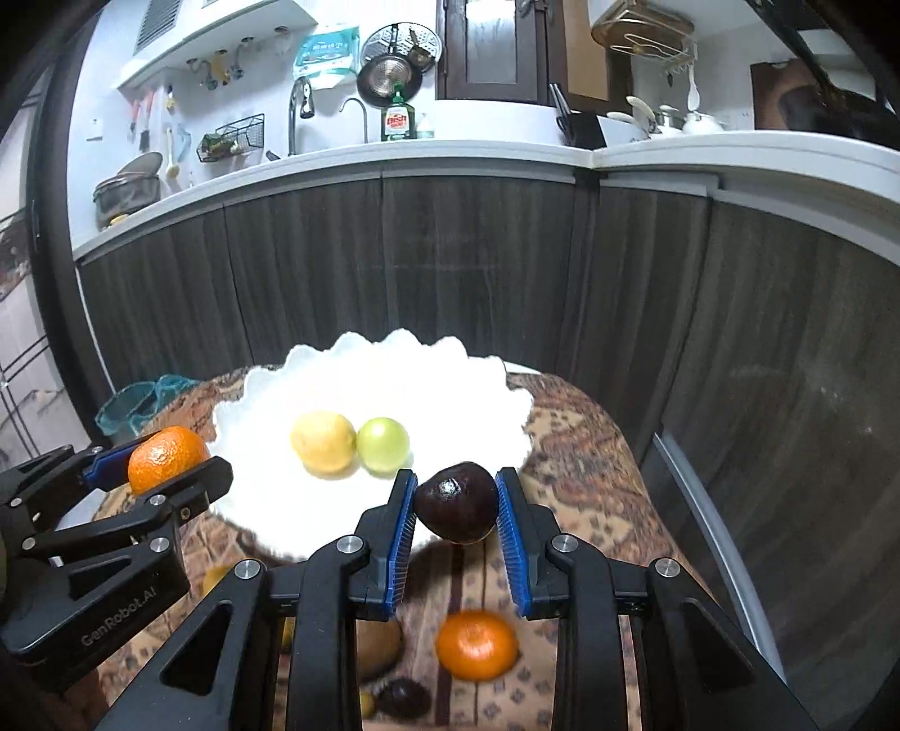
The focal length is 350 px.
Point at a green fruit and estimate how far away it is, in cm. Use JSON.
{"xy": [382, 440], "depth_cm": 27.5}
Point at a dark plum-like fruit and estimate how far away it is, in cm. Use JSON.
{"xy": [457, 504], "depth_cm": 10.4}
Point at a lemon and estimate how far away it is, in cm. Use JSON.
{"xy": [323, 437], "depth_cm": 26.5}
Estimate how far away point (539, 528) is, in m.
0.083
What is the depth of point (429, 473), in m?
0.292
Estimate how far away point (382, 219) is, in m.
0.645
